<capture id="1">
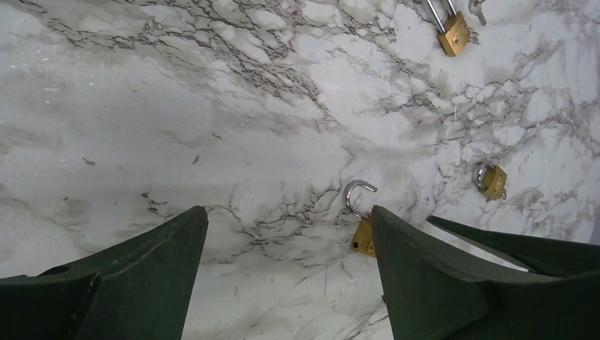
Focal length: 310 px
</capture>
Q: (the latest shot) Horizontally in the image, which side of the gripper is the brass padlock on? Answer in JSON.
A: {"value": "right"}
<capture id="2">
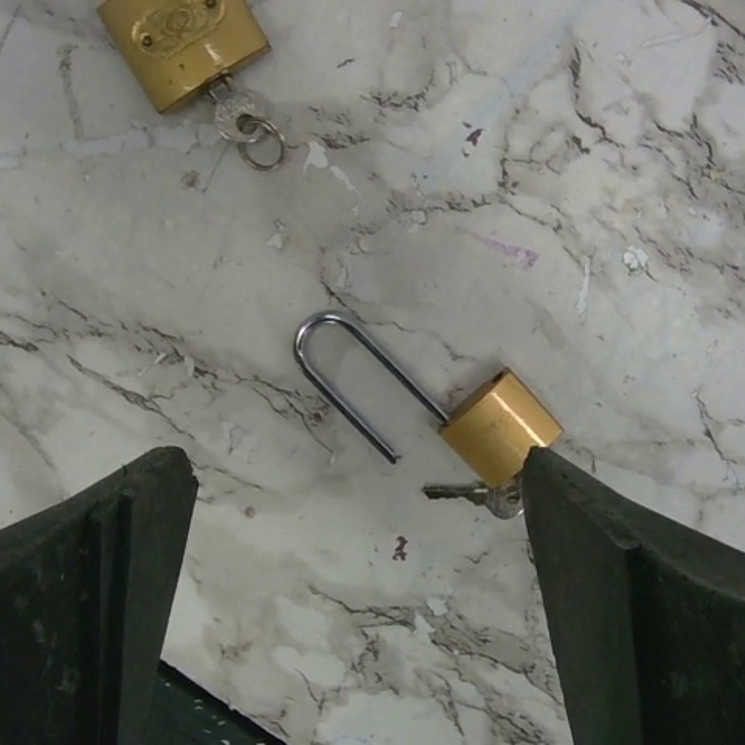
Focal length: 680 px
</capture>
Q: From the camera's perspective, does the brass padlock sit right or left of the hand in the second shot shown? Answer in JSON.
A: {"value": "left"}
